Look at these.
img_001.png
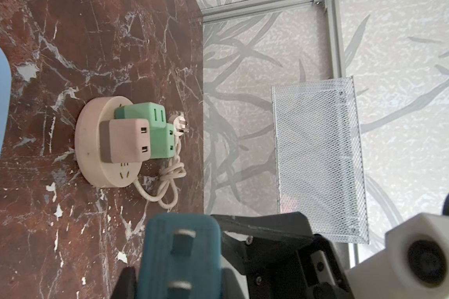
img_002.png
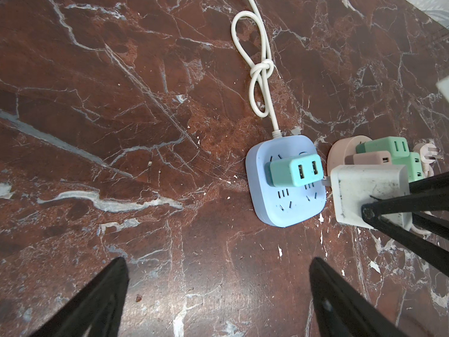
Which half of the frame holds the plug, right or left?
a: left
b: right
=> b
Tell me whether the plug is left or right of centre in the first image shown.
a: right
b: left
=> b
